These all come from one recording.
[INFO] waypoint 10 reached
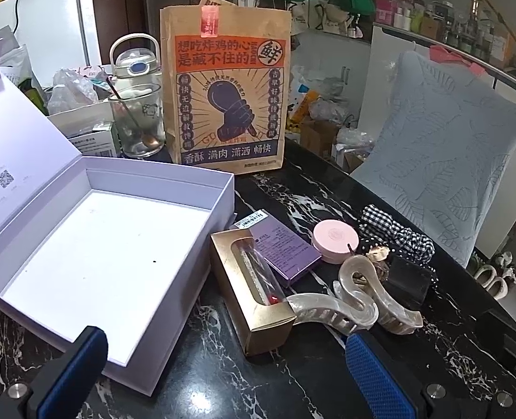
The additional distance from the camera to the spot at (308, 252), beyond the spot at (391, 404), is 0.216 m.
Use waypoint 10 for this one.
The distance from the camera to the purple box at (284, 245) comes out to 0.288 m.
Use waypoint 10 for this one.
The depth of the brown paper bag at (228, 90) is 0.334 m.
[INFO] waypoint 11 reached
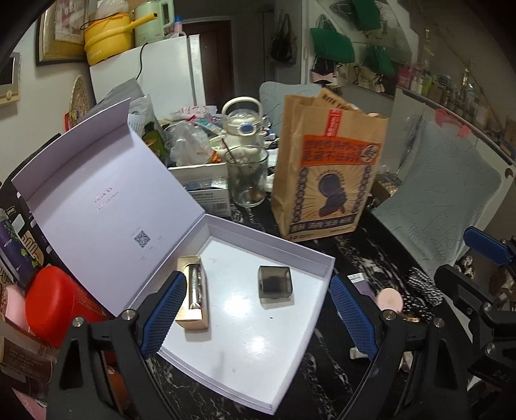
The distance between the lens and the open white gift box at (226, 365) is 0.208 m.
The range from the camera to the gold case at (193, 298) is 0.235 m.
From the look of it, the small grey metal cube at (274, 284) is 0.261 m from the camera.
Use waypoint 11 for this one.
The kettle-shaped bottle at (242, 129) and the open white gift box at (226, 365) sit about 0.434 m from each other.
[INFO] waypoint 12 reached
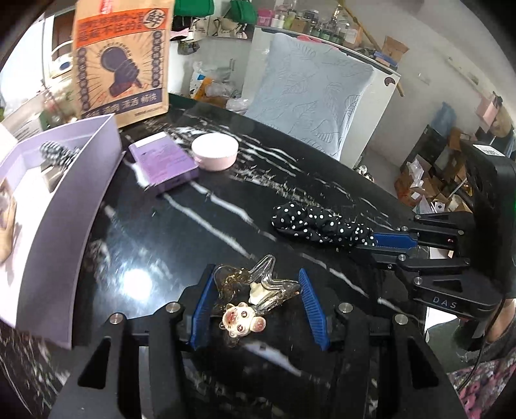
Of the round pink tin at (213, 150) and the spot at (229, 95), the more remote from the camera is the spot at (229, 95).
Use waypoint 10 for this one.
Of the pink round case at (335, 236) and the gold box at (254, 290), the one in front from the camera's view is the gold box.
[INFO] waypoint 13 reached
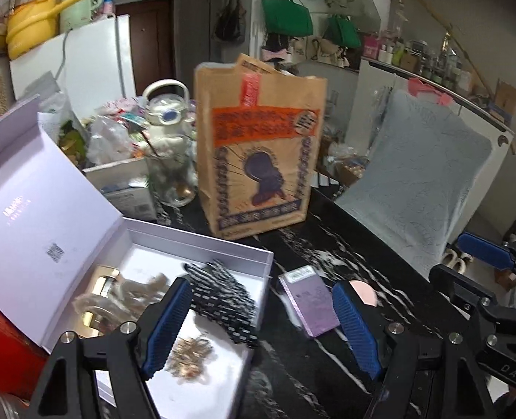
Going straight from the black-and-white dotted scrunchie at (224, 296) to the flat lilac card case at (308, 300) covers 0.104 m.
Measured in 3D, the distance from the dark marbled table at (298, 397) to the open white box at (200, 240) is 0.223 m.
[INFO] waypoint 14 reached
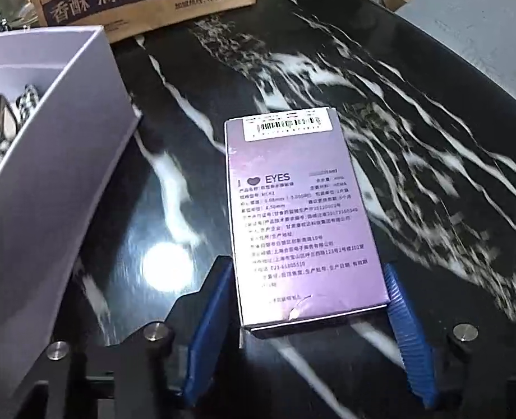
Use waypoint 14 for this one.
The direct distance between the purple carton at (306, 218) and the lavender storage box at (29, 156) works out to 0.103 m.
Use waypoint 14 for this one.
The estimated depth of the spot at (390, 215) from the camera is 0.141 m.
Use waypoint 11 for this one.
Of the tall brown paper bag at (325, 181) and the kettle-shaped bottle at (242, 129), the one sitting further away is the kettle-shaped bottle.
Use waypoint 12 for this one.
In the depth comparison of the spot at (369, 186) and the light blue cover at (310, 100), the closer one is the spot at (369, 186).
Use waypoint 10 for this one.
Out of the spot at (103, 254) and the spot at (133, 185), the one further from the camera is the spot at (133, 185).
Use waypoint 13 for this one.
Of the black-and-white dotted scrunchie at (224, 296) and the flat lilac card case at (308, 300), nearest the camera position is the black-and-white dotted scrunchie.
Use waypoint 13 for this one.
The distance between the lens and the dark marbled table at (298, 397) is 0.182 m.
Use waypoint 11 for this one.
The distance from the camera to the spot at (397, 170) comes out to 1.319 m.
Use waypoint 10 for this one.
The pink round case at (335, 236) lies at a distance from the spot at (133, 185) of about 0.254 m.
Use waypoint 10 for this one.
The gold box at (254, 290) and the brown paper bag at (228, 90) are 0.243 m apart.
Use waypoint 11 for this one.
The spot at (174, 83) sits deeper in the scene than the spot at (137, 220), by 0.423 m.
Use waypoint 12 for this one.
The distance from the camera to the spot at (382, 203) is 0.235 m.
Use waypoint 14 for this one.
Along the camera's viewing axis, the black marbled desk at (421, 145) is 0.158 m out.
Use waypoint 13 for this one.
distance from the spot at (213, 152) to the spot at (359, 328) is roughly 0.219 m
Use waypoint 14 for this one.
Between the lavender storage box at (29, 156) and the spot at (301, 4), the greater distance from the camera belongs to the spot at (301, 4).
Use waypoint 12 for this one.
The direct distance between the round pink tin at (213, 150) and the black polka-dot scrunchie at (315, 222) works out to 0.123 m.
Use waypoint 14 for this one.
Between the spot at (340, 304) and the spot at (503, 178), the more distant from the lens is the spot at (503, 178).
